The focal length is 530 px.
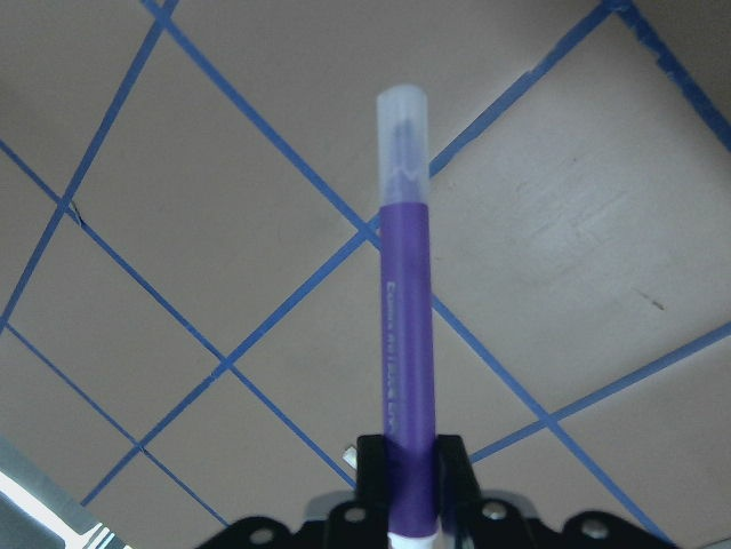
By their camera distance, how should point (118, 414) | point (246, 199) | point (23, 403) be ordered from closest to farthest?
point (246, 199) → point (118, 414) → point (23, 403)

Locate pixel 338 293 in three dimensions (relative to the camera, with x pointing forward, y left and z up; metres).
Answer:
(0.495, 0.028, -0.016)

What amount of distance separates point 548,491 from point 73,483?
703 millimetres

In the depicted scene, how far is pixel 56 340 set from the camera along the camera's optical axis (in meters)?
0.666

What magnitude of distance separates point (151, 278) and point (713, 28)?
526 mm

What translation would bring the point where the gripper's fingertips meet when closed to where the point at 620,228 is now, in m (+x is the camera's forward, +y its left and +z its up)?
(0.228, -0.172, 0.093)

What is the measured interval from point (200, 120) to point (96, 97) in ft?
0.360

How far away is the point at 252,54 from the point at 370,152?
121 mm

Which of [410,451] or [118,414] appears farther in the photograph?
[118,414]

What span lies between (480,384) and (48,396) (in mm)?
596

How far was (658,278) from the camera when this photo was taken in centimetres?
39.6

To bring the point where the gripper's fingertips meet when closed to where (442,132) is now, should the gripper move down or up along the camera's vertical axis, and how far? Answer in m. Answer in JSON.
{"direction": "up", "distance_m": 0.166}

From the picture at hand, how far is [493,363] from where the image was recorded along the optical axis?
1.556 ft

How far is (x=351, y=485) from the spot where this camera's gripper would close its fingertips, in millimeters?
485

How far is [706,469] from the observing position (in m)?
0.454

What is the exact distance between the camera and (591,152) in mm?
373

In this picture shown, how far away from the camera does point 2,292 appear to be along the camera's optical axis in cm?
65.7

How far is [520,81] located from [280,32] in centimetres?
18.4

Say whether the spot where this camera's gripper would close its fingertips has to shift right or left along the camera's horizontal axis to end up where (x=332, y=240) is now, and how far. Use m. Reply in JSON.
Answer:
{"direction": "left", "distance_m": 0.044}

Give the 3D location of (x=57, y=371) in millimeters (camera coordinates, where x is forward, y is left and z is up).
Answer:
(694, 408, -124)

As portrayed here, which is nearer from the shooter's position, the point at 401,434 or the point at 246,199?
the point at 401,434

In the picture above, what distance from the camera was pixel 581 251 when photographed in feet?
1.329

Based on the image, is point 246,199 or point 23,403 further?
point 23,403

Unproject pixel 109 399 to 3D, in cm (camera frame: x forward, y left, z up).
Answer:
(68.5, 33.6, -15.9)

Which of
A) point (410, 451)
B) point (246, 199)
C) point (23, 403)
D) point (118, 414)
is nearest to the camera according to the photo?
point (410, 451)

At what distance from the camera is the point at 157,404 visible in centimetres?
65.6

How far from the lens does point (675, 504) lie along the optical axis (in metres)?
0.480
